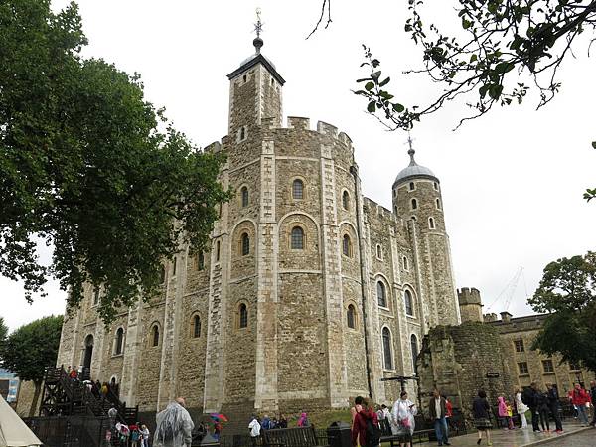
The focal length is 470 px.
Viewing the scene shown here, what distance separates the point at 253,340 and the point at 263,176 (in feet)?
26.0

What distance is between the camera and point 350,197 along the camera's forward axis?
2536 centimetres

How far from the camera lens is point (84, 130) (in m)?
13.6

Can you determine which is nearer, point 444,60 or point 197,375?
point 444,60

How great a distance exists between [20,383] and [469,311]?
3761 cm

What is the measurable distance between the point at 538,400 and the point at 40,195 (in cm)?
1544

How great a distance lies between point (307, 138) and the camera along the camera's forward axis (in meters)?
24.7

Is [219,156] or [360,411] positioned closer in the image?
[360,411]

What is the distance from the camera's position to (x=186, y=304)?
82.9 ft

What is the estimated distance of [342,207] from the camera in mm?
24531

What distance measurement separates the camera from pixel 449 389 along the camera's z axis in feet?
63.1

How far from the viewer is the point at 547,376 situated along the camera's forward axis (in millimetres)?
40531

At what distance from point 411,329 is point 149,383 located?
16.3 meters

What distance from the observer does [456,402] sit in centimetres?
1844

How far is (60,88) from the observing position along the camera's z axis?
1280 centimetres

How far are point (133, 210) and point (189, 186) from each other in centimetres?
250

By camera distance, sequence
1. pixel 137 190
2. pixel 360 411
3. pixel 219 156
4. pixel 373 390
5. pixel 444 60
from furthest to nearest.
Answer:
pixel 373 390 > pixel 219 156 > pixel 137 190 > pixel 360 411 > pixel 444 60

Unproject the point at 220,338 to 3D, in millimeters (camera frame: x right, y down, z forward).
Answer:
(-3589, 5280, 21844)

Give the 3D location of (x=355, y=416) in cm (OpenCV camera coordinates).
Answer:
(103, 349, 857)

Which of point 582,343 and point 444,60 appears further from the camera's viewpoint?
point 582,343

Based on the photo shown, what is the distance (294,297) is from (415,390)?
39.8ft

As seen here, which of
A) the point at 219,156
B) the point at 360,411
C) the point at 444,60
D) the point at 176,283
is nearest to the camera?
the point at 444,60

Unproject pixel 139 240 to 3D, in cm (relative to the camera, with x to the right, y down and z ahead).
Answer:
(-483, 53, 1447)
